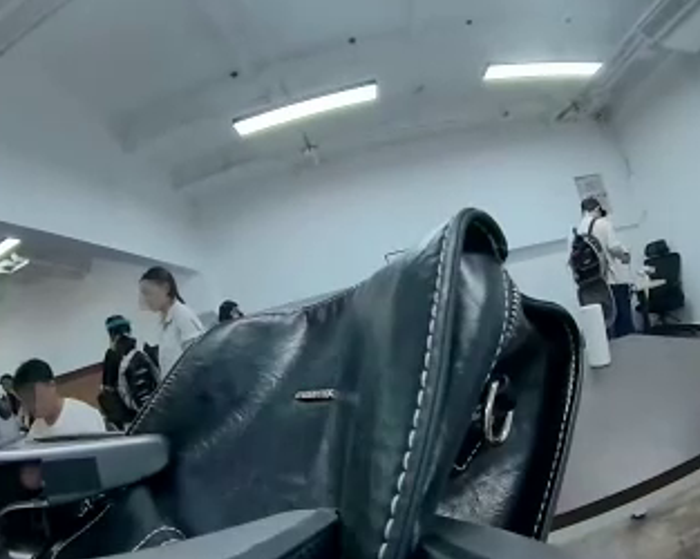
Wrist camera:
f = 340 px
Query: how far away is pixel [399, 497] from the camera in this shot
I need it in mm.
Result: Depth: 85 millimeters.
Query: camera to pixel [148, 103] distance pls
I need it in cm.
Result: I'd estimate 276.6 centimeters.
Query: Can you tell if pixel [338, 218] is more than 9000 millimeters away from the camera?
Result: Nope.
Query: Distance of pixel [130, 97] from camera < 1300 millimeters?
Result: Nope.
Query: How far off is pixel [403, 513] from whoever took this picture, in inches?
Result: 3.3 inches, roughly.
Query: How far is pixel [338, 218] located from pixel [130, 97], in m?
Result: Just about 2.482 meters.
